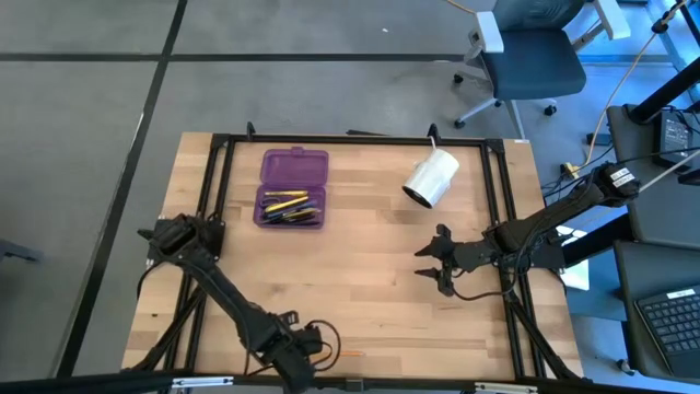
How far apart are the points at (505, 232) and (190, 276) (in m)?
0.661
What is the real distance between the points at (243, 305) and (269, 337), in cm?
7.9
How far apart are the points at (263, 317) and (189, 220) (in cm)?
23.7
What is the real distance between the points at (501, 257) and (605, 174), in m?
0.280
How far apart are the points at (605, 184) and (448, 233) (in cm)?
35.7
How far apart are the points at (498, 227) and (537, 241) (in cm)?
16.5
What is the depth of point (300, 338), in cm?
77.9
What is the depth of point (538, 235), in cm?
88.0
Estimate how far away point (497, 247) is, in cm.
78.2
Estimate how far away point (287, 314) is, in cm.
84.9
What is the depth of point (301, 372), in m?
0.661
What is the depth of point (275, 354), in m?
0.674
